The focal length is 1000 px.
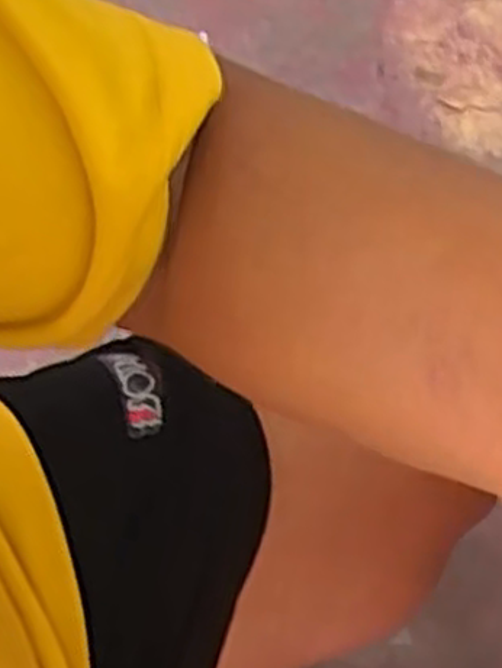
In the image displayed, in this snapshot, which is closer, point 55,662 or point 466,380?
point 466,380

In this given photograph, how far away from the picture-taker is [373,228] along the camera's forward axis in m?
0.26

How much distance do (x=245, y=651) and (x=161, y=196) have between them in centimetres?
33.9

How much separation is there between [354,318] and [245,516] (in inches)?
11.54

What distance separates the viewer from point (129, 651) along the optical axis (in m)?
0.53

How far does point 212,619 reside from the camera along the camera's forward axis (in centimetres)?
53.3

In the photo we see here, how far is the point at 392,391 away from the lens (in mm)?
252

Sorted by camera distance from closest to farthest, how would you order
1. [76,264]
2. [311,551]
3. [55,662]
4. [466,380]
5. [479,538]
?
[466,380] → [76,264] → [55,662] → [311,551] → [479,538]

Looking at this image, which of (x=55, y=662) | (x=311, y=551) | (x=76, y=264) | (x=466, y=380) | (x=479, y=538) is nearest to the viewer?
(x=466, y=380)

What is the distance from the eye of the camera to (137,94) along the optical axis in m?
0.28

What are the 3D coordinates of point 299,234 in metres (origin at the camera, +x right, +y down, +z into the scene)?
(0.013, -0.026, 0.262)

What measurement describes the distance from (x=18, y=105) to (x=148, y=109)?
0.04 meters

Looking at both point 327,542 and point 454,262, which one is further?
point 327,542

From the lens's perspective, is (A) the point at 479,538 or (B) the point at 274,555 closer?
(B) the point at 274,555

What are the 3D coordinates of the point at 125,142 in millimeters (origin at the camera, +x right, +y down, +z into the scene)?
(-34, -51, 269)

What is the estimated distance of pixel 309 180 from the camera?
10.46 inches

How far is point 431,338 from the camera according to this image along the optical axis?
0.800 ft

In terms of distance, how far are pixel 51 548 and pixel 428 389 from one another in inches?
12.71

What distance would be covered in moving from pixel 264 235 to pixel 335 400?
4.8 centimetres

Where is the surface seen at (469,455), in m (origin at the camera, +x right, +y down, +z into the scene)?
(0.053, 0.029, 0.244)

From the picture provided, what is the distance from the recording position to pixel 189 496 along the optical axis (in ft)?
1.75

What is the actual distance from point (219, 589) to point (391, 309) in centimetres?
31.6

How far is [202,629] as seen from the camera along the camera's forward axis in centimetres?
53.2
